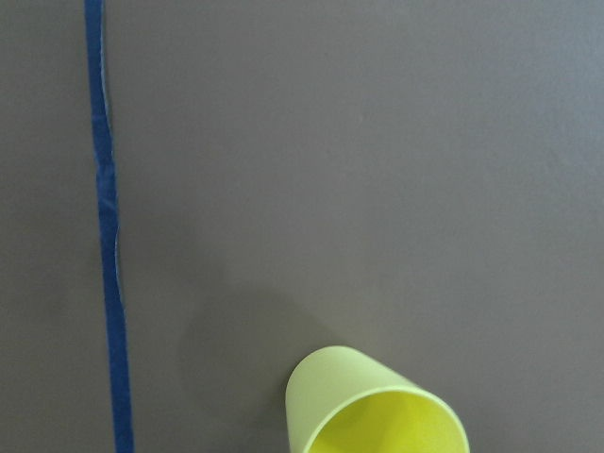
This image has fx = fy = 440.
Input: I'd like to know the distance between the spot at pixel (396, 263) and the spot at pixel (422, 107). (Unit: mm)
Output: roughly 94 millimeters
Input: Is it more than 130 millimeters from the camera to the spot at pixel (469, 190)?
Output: yes
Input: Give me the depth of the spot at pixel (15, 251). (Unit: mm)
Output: 221 millimeters, roughly.
